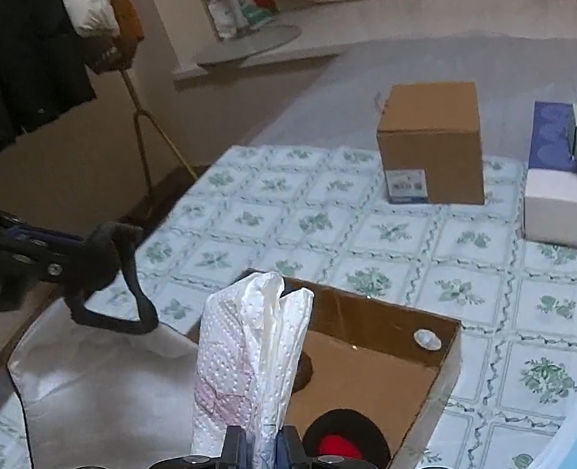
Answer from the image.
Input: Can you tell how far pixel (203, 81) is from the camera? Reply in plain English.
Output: Pixel (203, 81) sits about 165.6 cm away.
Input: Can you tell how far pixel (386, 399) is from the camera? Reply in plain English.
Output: Pixel (386, 399) sits about 37.5 cm away.
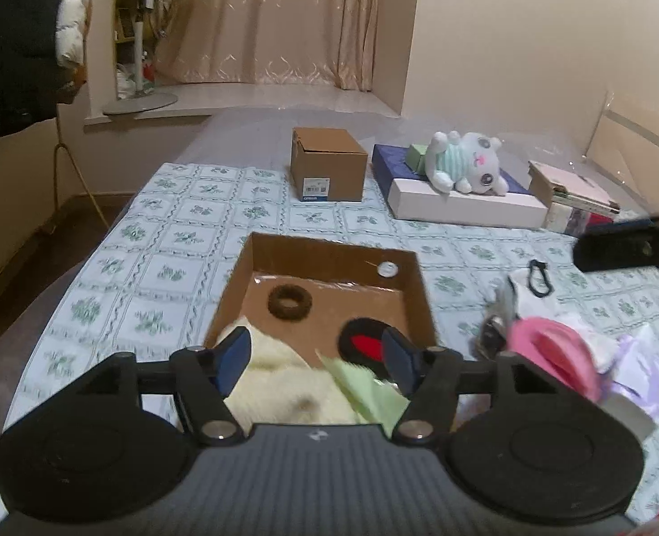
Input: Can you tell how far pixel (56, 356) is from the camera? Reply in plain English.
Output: Pixel (56, 356) sits about 27.5 cm away.
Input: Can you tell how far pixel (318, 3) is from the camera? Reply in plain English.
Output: Pixel (318, 3) sits about 154.5 cm away.
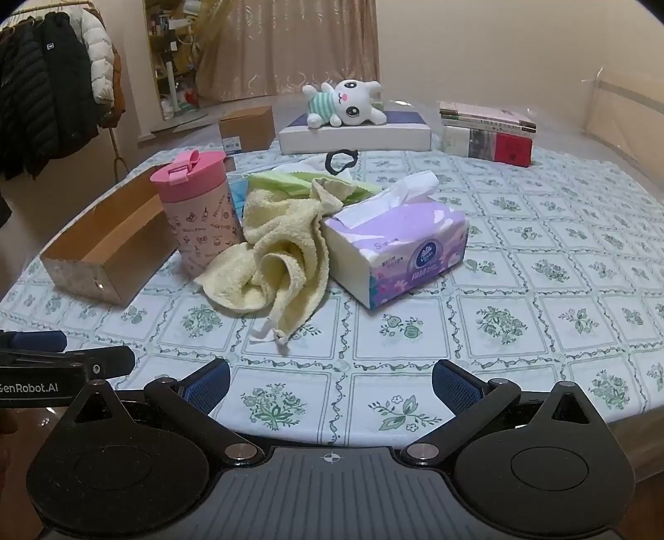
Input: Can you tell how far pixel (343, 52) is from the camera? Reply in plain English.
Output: Pixel (343, 52) sits about 169.5 cm away.
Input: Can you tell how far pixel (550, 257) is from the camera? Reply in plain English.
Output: Pixel (550, 257) sits about 33.2 cm away.
